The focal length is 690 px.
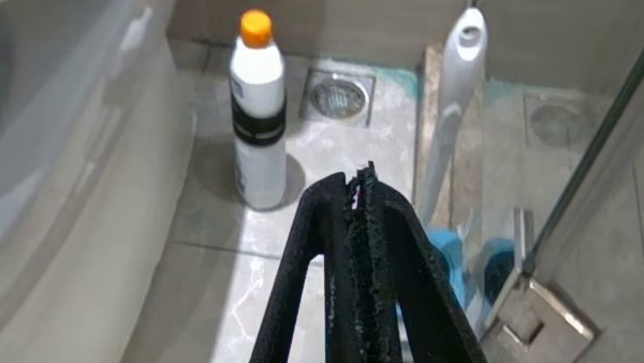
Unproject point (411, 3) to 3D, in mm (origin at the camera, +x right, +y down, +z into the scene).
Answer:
(110, -224, 900)

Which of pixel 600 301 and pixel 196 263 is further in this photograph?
pixel 196 263

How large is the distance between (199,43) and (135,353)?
0.46 metres

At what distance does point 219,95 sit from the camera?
924mm

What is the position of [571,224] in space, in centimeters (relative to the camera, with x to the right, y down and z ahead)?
(14.0, 2.5, 39.7)

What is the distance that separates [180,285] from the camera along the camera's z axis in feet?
2.50

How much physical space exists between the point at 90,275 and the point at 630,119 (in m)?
0.42

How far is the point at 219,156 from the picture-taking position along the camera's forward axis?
0.87m

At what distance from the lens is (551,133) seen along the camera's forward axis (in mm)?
444

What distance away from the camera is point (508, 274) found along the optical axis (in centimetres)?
48.6

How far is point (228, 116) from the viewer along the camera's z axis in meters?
0.91

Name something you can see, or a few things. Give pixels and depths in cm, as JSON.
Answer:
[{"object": "orange cap", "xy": [255, 29], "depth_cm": 65.6}]

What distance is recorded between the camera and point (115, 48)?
17.23 inches

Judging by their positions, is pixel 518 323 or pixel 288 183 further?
pixel 288 183

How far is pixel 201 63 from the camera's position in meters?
0.96

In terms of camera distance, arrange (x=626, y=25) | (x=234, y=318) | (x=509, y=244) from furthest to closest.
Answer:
(x=234, y=318), (x=509, y=244), (x=626, y=25)

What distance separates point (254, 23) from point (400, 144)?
31.5cm

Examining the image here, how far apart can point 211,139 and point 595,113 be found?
1.920 ft
